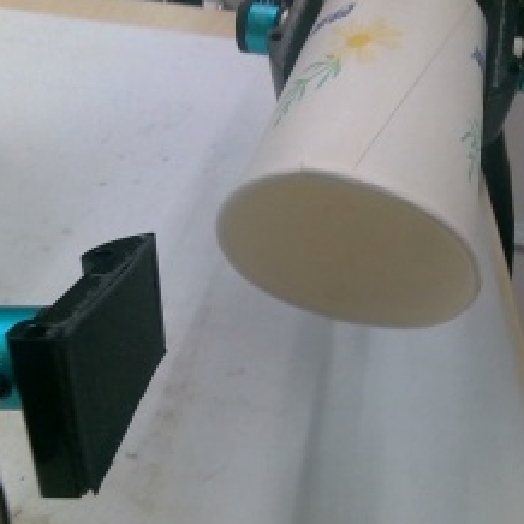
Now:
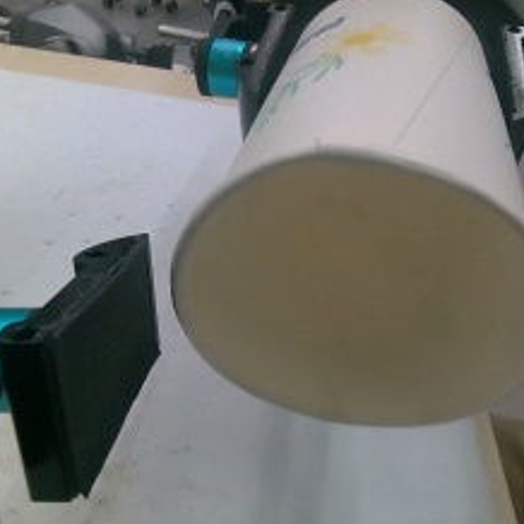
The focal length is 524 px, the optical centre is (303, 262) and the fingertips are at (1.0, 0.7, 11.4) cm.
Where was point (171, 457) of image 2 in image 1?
[228, 379]
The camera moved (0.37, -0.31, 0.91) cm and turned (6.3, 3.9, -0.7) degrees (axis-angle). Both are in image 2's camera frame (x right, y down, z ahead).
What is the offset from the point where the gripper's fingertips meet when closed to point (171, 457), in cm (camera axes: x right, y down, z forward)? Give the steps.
Same point in image 1: (228, 379)
Lens distortion: small
Without the rotation = (228, 379) rotated by (-6.3, -3.9, 0.7) degrees = (186, 442)
Shift in x = 186 − 171 = 15 px
Pixels from centre = 186 − 303 = -117 px
Depth = (focal length × move right − pixels from centre × move ahead) / shift = (524 × 0.37 − (-117) × 0.91) / 15 = (193.88 − (-106.47)) / 15 = 300.35 / 15 = 20.0 cm
Right of the camera = (x − centre x) × depth / focal length = (171 − 303) × 20.0 / 524 = -5.0 cm
Down from the camera = (y − centre y) × depth / focal length = (457 − 262) × 20.0 / 524 = 7.4 cm
Offset = (right, down, depth) − fingertips = (-5.0, 7.4, 20.0) − (1.0, 0.7, 11.4) = (-6.0, 6.7, 8.6) cm
Between the fingers? no
